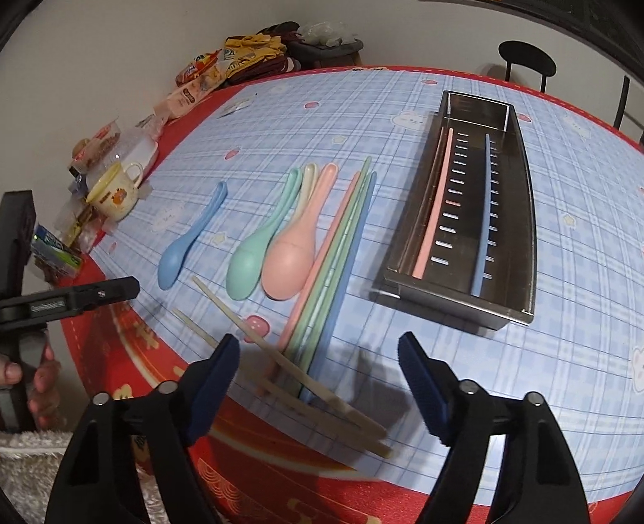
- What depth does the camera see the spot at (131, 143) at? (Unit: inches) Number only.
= 15.6
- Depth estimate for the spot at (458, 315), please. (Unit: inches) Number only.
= 6.1
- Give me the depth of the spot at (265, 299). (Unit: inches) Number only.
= 8.2
